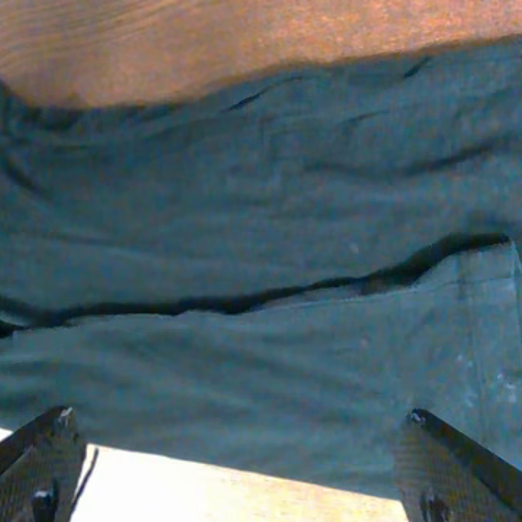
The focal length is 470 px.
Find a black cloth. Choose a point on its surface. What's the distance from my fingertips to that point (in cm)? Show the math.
Where the fingertips would meet: at (237, 432), depth: about 9.5 cm
Black cloth: at (289, 258), depth: about 28.7 cm
Forward = object depth - fingertip depth = 28.7 - 9.5 = 19.2 cm
Right of the fingertips: about 3.1 cm
Down from the fingertips: about -3.5 cm
Straight-line distance = sqrt(forward^2 + right^2 + down^2) = sqrt(19.2^2 + 3.1^2 + (-3.5)^2) = 19.8 cm
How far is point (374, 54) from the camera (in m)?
0.264
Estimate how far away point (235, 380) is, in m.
0.302
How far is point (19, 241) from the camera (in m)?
0.361
